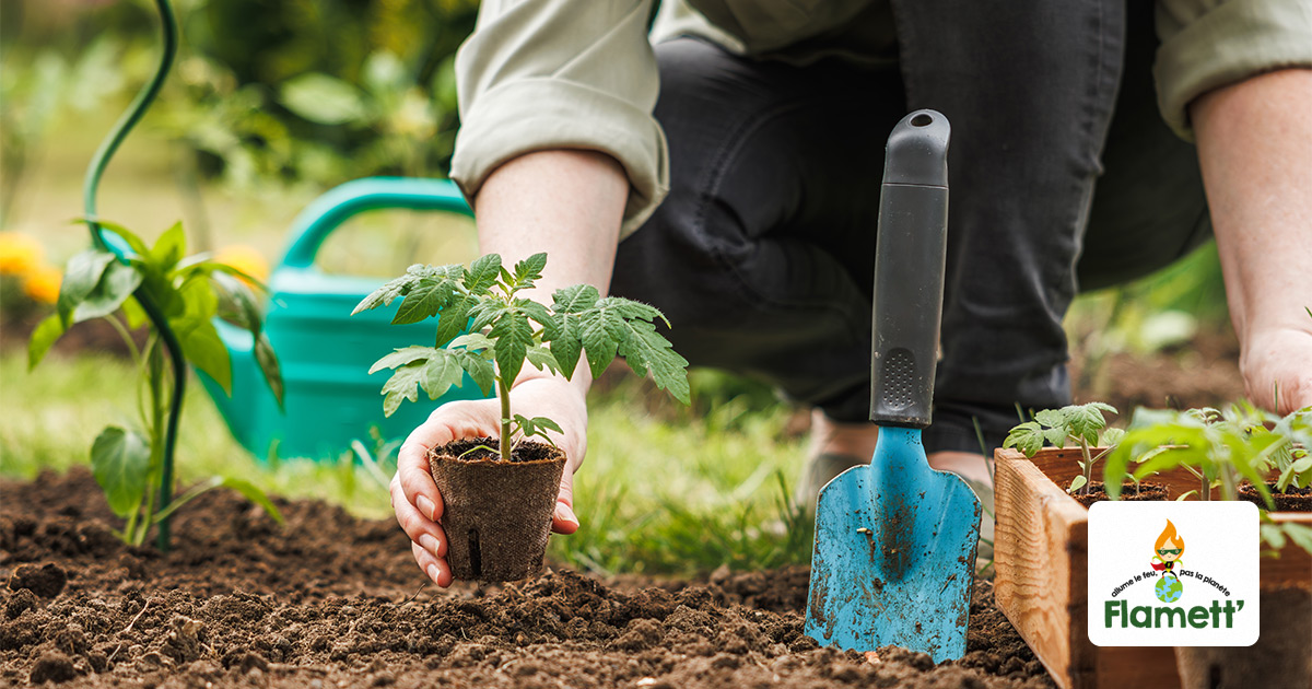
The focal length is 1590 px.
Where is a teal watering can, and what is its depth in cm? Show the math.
Pixel: (329, 337)
Edges: (280, 455), (395, 177)
Size in pixels = sqrt((395 - 280)**2 + (455 - 177)**2) = 301 px
Physical size ~ 29.6 cm
Distance from the camera = focal length * physical size / size in pixels = 1590 * 29.6 / 301 = 156.4 cm
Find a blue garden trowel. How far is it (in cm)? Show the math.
Pixel: (900, 497)
Edges: (888, 642), (920, 111)
Size in pixels = sqrt((920 - 888)**2 + (642 - 111)**2) = 532 px
Physical size ~ 28.8 cm
Distance from the camera = focal length * physical size / size in pixels = 1590 * 28.8 / 532 = 86.1 cm
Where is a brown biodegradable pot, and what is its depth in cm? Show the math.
Pixel: (496, 506)
Edges: (494, 580), (496, 440)
Size in pixels = sqrt((496 - 494)**2 + (580 - 440)**2) = 140 px
Physical size ~ 7.5 cm
Distance from the camera = focal length * physical size / size in pixels = 1590 * 7.5 / 140 = 85.2 cm
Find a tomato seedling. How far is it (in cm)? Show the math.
Pixel: (514, 335)
Edges: (352, 314), (684, 361)
Size in pixels = sqrt((684 - 352)**2 + (361 - 314)**2) = 335 px
Physical size ~ 17.4 cm
Distance from the camera = focal length * physical size / size in pixels = 1590 * 17.4 / 335 = 82.6 cm
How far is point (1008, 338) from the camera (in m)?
1.103
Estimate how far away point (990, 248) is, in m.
1.083
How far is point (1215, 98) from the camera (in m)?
1.062
